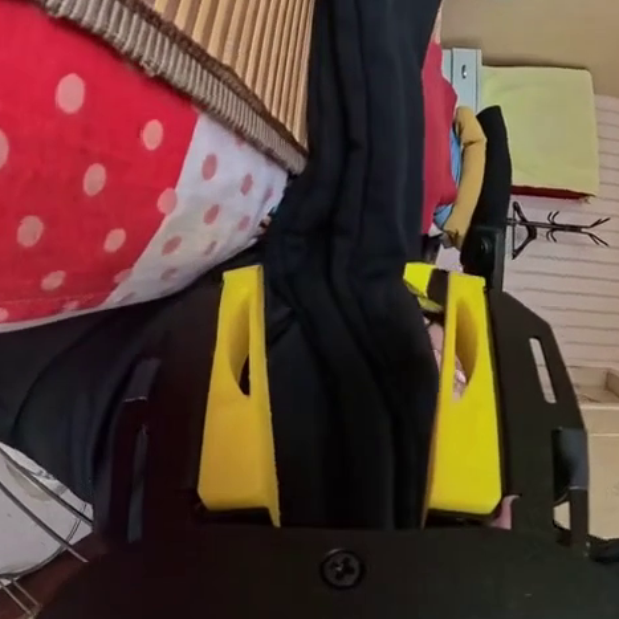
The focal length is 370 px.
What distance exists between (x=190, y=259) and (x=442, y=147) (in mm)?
617

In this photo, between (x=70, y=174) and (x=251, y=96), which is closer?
(x=70, y=174)

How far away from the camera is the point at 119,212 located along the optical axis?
3.97 inches

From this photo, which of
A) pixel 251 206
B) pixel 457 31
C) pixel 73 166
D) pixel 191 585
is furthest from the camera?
pixel 457 31

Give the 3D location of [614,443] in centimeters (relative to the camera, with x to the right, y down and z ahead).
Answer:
(132.2, 63.3, 125.3)

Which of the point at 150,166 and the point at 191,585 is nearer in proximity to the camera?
the point at 191,585

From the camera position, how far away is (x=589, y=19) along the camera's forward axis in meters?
1.39

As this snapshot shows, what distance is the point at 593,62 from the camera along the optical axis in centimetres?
178.2

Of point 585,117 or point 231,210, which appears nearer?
point 231,210

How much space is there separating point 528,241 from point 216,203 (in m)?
2.72

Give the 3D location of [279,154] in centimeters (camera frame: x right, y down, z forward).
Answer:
(-1.4, -6.7, 15.5)

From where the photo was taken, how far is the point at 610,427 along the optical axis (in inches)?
55.11

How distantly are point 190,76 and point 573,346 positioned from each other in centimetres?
312.6

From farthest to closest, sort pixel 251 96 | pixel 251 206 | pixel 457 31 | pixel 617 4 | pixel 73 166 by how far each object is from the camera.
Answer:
pixel 457 31 > pixel 617 4 > pixel 251 206 > pixel 251 96 > pixel 73 166

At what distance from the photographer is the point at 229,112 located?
0.11 m

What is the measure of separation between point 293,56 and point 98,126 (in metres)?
0.11

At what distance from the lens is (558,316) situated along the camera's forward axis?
242.6cm

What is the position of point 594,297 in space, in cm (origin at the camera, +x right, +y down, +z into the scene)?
(215.1, -5.6, 232.0)

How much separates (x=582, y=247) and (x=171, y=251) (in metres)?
3.04

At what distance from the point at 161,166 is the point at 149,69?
0.03m

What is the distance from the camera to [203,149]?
11.6 centimetres

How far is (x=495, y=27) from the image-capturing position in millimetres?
1751

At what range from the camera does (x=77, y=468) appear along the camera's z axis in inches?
8.12
